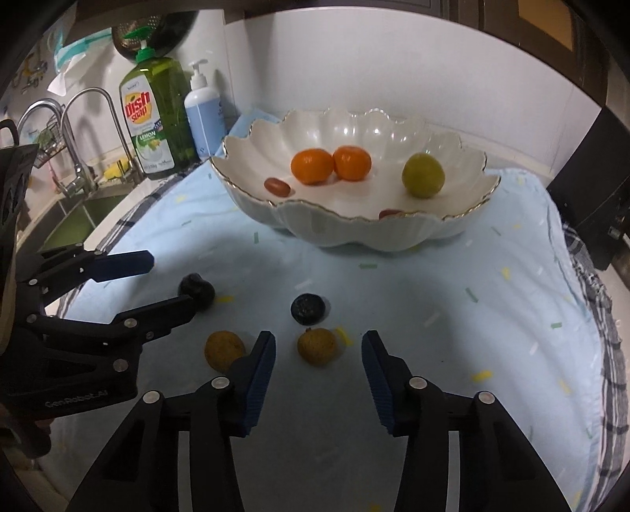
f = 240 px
What is the distance between the camera and pixel (x=256, y=277)? approx. 188 mm
Which one is more in the foreground, pixel (x=504, y=200) or pixel (x=311, y=89)? pixel (x=504, y=200)
what depth is pixel (x=178, y=121) at approx. 290 mm
closer to camera: pixel (x=414, y=299) or pixel (x=192, y=95)? pixel (x=414, y=299)
Tell me the distance from the viewpoint to pixel (x=189, y=263). approx. 199 mm
distance from pixel (x=178, y=121) to pixel (x=192, y=95)? approx. 48 mm
